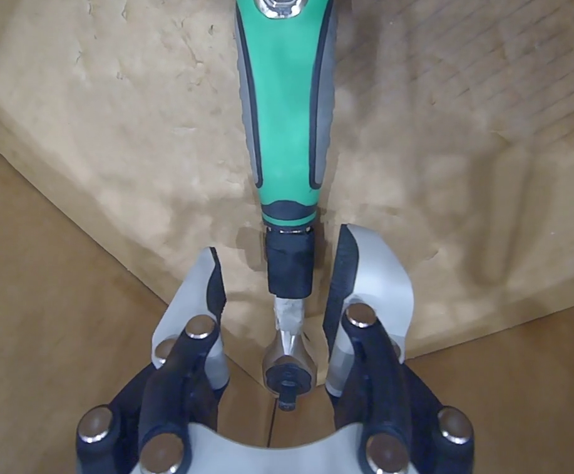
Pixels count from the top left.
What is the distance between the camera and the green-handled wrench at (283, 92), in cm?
8.1 centimeters.
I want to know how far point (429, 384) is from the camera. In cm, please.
15.6 centimeters.
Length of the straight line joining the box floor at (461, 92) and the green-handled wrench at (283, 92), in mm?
66 millimeters.
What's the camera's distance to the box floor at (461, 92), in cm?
10.2 centimeters.
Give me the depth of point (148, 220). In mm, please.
150 millimeters.
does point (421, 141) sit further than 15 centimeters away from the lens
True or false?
False.
